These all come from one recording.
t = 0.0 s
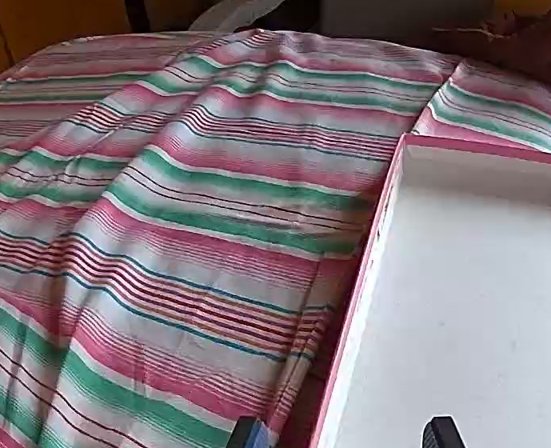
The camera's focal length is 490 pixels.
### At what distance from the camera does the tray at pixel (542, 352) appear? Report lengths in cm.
21.3 centimetres

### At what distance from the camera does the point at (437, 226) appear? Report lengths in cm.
29.1 centimetres

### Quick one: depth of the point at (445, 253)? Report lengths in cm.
27.3 centimetres

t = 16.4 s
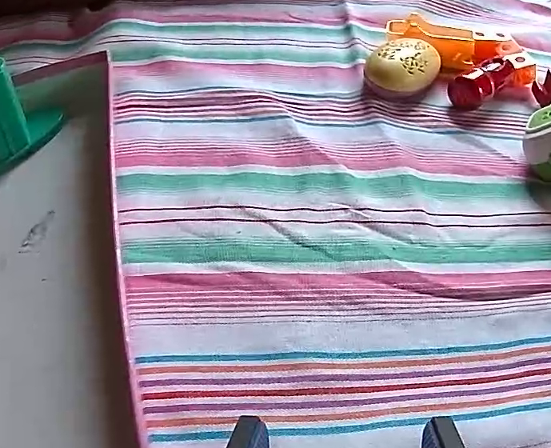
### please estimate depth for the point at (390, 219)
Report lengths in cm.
22.9 centimetres

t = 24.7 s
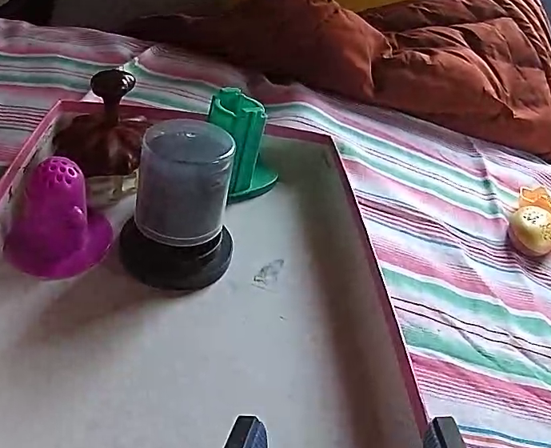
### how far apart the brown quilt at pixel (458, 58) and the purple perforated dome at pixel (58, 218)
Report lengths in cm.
45.8 centimetres

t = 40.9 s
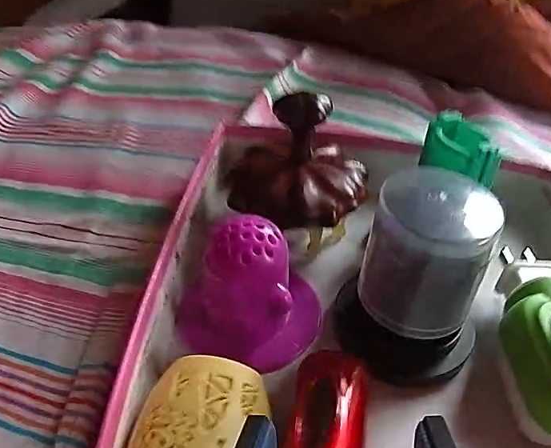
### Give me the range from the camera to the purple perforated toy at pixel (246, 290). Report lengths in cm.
16.7 centimetres

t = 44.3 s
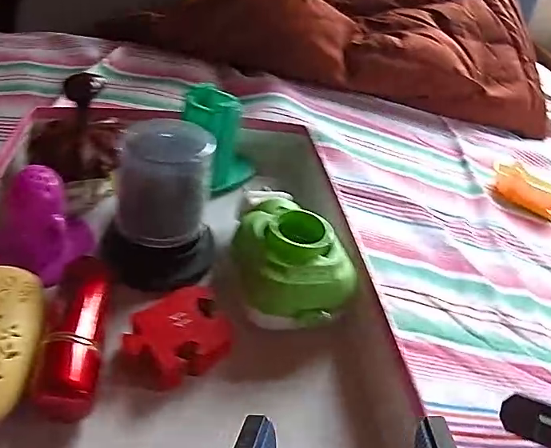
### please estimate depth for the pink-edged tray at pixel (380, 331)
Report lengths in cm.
20.1 centimetres

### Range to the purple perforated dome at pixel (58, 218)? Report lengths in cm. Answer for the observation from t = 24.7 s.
21.4 centimetres

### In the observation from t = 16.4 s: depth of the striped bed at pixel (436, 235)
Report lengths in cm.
22.6 centimetres

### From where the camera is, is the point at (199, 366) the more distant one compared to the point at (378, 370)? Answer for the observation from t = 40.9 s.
No

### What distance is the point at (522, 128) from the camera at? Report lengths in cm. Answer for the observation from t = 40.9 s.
34.4 centimetres

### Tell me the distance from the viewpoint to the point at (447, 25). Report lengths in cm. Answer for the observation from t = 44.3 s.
58.8 centimetres

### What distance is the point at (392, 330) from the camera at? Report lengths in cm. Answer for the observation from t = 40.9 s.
16.3 centimetres

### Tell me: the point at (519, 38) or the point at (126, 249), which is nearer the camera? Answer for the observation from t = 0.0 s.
The point at (126, 249)

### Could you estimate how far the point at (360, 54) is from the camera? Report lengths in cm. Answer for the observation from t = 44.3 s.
48.0 centimetres

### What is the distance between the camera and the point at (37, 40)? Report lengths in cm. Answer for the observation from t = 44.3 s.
45.8 centimetres

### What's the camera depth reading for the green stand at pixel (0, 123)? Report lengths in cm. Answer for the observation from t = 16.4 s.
23.3 centimetres

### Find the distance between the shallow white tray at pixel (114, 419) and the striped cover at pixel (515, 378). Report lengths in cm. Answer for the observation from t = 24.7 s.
20.7 centimetres

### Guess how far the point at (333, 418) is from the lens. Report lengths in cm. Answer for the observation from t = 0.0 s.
19.8 centimetres

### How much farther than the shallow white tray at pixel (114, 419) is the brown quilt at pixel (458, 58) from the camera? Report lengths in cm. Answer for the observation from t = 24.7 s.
33.7 centimetres

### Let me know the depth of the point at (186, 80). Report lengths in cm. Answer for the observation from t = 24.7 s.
42.8 centimetres

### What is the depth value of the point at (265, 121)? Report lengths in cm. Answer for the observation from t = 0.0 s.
42.3 centimetres

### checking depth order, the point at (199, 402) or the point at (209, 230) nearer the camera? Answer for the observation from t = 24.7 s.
The point at (199, 402)

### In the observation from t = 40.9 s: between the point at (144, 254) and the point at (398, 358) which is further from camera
The point at (144, 254)

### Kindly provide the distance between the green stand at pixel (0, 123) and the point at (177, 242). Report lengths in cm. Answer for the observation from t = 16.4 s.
12.5 centimetres

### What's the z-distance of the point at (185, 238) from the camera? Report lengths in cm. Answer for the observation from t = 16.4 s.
21.7 centimetres

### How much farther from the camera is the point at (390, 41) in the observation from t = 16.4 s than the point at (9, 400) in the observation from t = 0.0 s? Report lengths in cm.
10.4 centimetres

